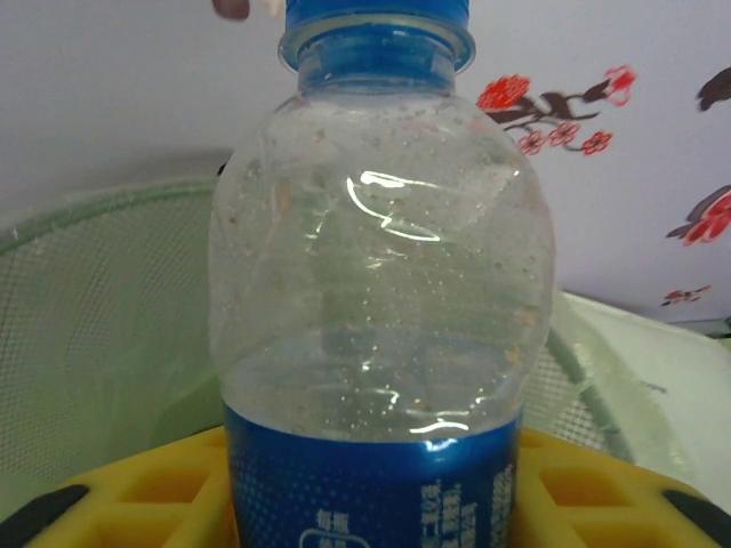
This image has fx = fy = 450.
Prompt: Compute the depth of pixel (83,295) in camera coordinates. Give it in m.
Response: roughly 0.186 m

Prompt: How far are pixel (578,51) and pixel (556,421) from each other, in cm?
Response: roughly 21.3 cm

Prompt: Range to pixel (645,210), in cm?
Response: roughly 40.6 cm

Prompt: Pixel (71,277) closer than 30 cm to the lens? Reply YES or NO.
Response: YES

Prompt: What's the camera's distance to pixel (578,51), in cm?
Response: roughly 26.3 cm

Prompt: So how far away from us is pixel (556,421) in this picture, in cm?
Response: roughly 18.5 cm

